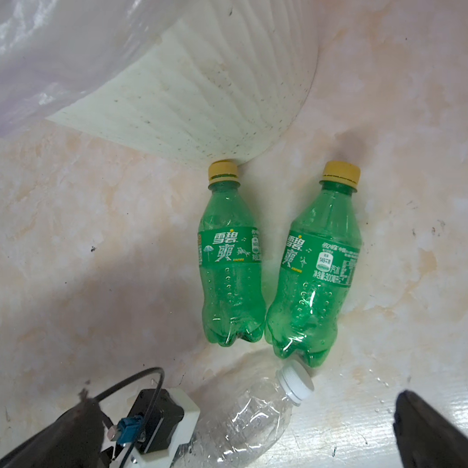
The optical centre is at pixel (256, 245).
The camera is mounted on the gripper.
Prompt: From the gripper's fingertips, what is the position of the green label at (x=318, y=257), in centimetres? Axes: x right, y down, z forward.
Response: (5.6, -3.6, 14.1)

